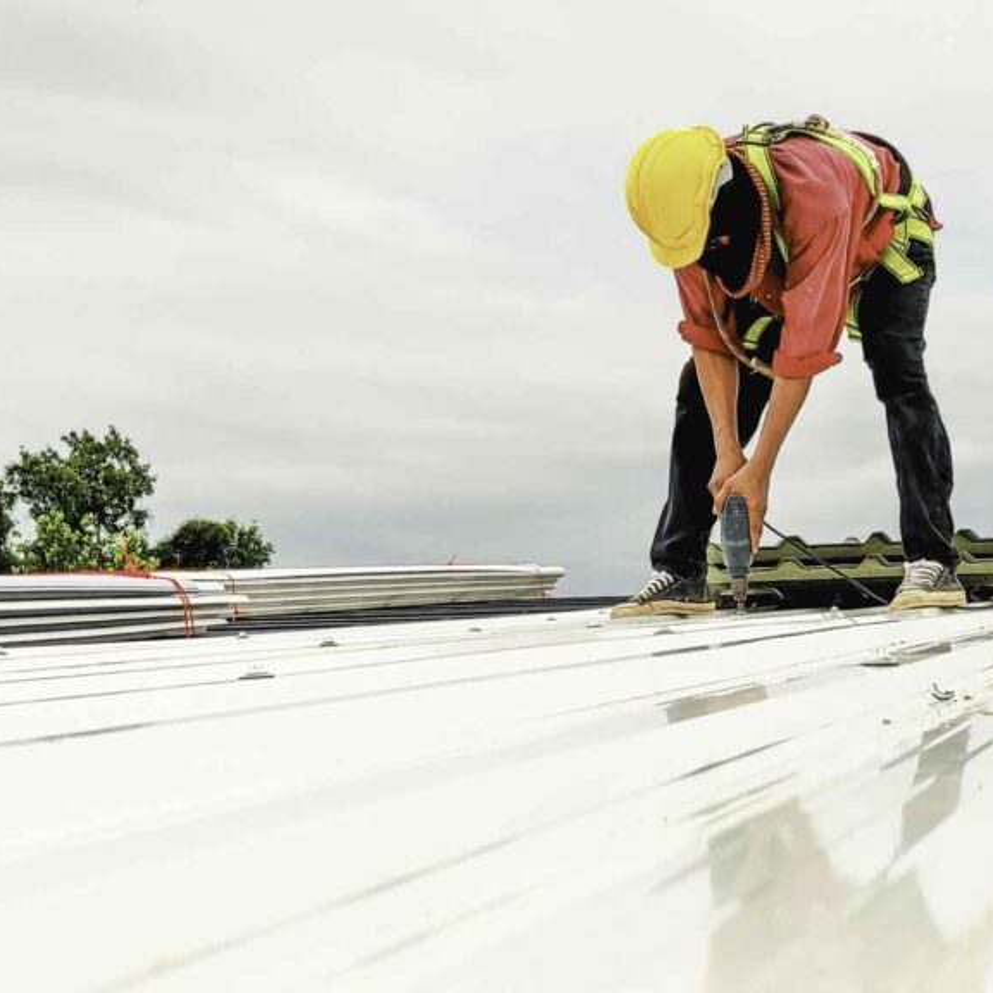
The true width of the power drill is 6 centimetres.
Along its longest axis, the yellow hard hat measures 27 centimetres.
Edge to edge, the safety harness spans 50 centimetres.
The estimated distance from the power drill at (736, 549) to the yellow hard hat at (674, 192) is 74 centimetres.
